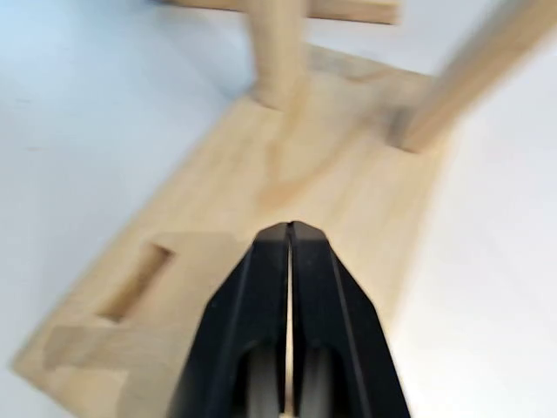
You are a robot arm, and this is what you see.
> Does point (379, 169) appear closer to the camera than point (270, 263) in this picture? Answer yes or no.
no
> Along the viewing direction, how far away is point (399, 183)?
around 148mm
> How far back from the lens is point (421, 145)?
around 154mm
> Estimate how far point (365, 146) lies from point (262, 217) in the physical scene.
around 77mm
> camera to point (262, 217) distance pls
around 140mm
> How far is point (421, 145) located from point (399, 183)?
around 28mm
